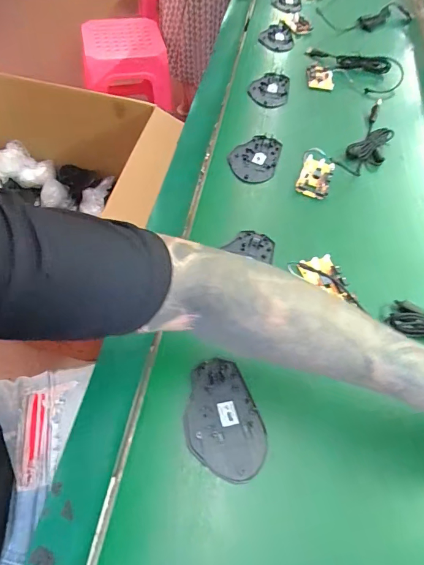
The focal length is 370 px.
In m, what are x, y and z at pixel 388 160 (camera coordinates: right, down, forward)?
(0.286, -0.203, 0.613)

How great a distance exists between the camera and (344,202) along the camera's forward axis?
55.8 centimetres

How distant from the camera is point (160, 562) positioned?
0.429 meters

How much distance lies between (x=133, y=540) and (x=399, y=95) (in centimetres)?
84.1

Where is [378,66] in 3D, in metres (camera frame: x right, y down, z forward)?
(0.345, -0.453, 0.764)

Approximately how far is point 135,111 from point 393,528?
0.785 metres

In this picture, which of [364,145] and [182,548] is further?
[364,145]

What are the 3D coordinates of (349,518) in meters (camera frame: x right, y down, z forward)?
(0.143, 0.247, 0.428)

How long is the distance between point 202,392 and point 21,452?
26.6 cm

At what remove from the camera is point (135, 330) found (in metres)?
0.269

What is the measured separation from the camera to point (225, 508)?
45.6 cm

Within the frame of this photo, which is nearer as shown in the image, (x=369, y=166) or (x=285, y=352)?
(x=285, y=352)

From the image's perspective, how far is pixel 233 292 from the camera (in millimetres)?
278

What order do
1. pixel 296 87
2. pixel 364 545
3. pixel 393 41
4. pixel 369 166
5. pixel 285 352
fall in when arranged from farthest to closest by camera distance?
pixel 393 41, pixel 296 87, pixel 369 166, pixel 364 545, pixel 285 352

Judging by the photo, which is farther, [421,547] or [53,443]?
[53,443]

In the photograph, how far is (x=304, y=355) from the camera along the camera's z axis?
0.300 meters

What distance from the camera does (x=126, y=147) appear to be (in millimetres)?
897

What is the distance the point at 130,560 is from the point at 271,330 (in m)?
0.332

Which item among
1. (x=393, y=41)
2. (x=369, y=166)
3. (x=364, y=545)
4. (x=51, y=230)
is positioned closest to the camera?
(x=51, y=230)

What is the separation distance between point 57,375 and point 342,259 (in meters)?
0.443

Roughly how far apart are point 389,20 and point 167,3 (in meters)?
0.807

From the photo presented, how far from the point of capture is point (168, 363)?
0.464 m

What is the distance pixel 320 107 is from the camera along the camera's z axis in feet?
2.438
